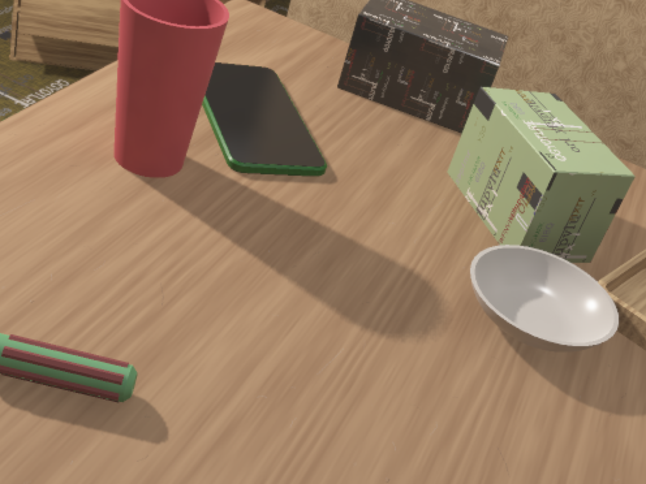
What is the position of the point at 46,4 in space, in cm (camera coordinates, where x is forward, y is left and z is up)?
(210.0, 60.1, 51.6)

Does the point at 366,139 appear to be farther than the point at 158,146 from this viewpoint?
Yes

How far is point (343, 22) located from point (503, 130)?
46.9 centimetres

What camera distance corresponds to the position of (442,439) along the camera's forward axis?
50.7 centimetres

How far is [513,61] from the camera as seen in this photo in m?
1.05

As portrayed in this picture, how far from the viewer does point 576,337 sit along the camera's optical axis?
0.60m

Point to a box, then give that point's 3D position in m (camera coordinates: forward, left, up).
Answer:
(420, 60), at (0.792, -0.080, 0.151)

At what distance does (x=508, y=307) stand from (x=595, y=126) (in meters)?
0.49

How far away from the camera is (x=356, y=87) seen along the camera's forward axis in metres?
0.82

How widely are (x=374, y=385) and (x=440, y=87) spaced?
1.147ft

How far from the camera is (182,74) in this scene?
59.2 centimetres

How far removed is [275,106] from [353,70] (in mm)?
97

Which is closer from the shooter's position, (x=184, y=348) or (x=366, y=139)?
(x=184, y=348)

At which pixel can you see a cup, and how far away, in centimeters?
[163, 72], 58.7 centimeters

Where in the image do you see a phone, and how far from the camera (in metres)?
(259,122), 0.722 metres

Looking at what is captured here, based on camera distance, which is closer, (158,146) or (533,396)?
(533,396)

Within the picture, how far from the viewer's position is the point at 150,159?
24.78 inches

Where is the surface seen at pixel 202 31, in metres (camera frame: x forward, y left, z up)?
(0.577, 0.072, 0.126)

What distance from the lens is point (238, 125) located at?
2.330 ft

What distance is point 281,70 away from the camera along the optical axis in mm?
824
